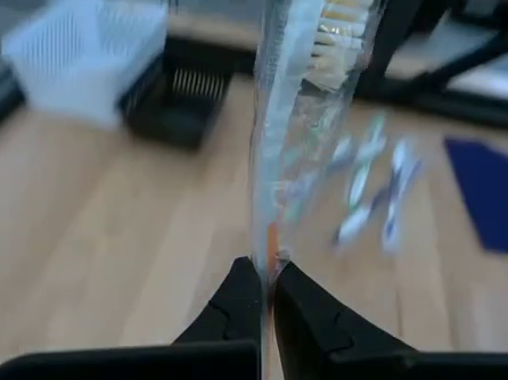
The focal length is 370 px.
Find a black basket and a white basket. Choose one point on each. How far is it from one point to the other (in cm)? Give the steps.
Black basket: at (172, 104), depth ~ 51.4 cm
White basket: at (78, 51), depth ~ 55.0 cm
Gap across the image ~ 17.4 cm
Depth gap = 55.0 - 51.4 = 3.6 cm
Distance = sqrt(gap across the image**2 + depth gap**2) = sqrt(17.4**2 + 3.6**2) = 17.8 cm
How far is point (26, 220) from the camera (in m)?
0.37
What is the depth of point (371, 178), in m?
0.45
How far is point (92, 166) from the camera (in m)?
0.42
